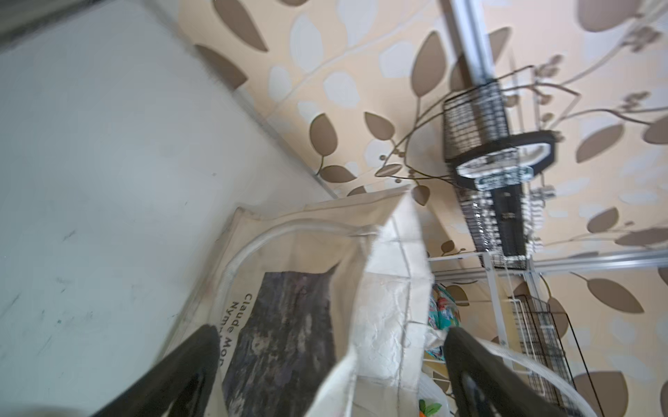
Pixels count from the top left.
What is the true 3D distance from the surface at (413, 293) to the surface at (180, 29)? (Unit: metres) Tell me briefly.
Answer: About 0.607 m.
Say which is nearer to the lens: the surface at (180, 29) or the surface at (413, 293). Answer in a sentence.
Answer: It looks like the surface at (413, 293) is nearer.
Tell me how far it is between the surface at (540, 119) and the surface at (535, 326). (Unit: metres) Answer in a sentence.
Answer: They're about 0.603 m apart.
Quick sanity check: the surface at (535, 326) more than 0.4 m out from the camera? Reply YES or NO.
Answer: YES
